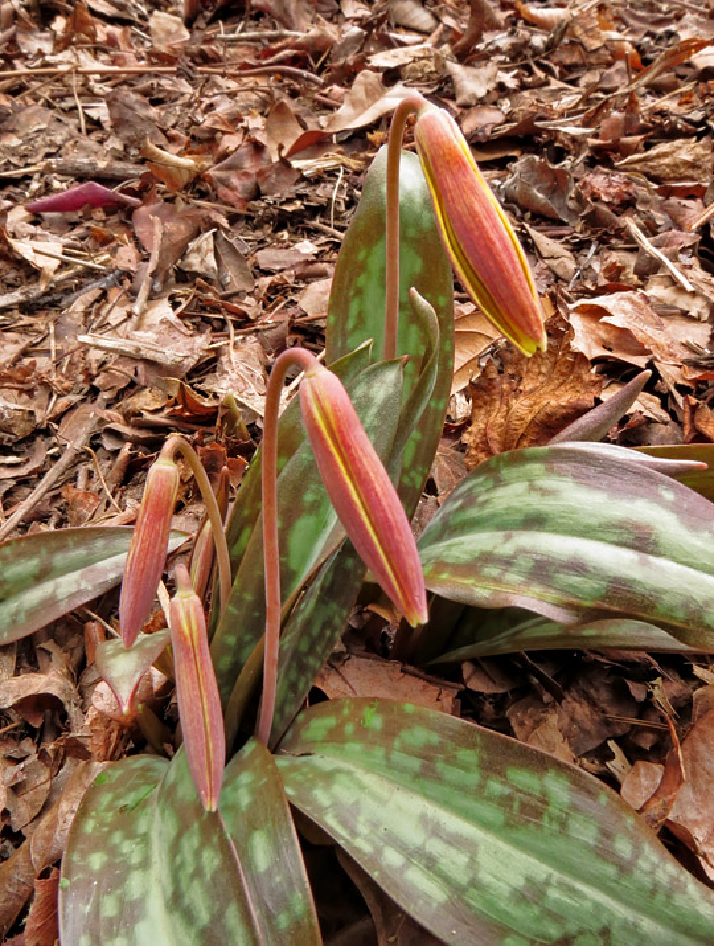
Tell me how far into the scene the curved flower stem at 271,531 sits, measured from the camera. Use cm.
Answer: Maybe 17.4 centimetres.
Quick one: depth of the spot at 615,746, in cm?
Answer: About 21.6 centimetres from the camera.
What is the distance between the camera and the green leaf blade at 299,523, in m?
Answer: That's 0.198 metres.
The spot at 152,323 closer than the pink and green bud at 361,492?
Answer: no
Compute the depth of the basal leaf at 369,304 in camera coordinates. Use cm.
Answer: It's 22.4 centimetres away.
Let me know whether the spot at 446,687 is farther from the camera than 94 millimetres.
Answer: yes
